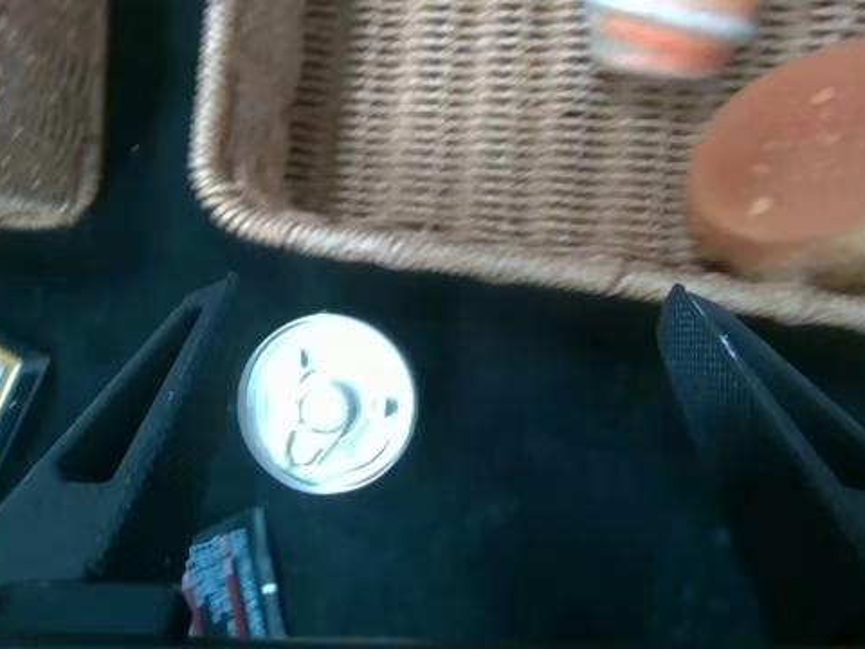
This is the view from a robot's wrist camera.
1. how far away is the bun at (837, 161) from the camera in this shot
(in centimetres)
16.7
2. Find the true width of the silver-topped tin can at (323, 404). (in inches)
2.6
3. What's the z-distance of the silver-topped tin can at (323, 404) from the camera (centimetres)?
21.7
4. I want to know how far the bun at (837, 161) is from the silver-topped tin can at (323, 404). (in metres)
0.180
